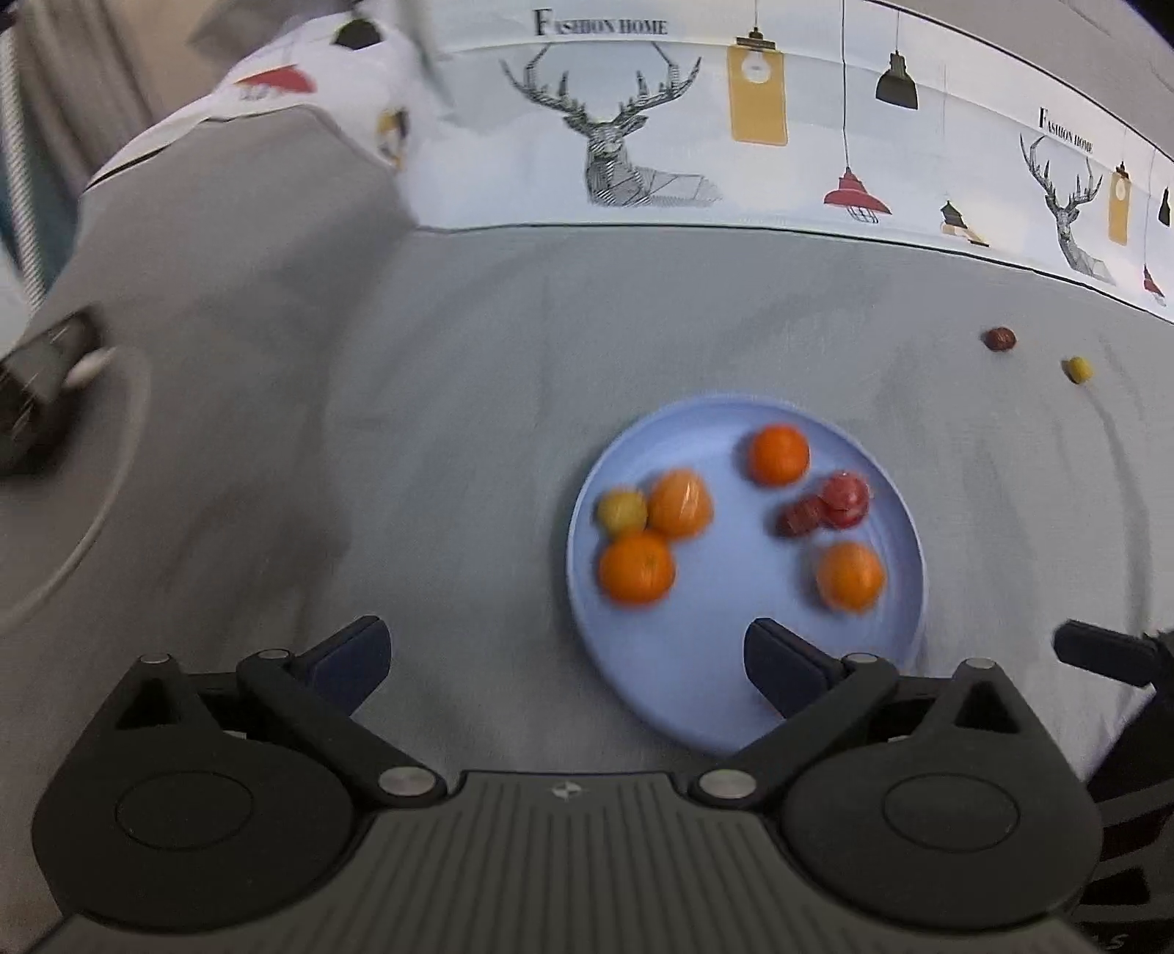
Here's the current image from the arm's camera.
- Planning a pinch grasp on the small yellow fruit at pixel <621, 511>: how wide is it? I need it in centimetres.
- ~2.6 cm
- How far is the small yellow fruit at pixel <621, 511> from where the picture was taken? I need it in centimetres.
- ~27.4 cm
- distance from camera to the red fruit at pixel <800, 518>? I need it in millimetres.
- ~283 mm
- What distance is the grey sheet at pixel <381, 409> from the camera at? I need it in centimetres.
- ~32.1 cm
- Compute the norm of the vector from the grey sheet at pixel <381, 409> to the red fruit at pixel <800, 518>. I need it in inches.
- ~10.1 in
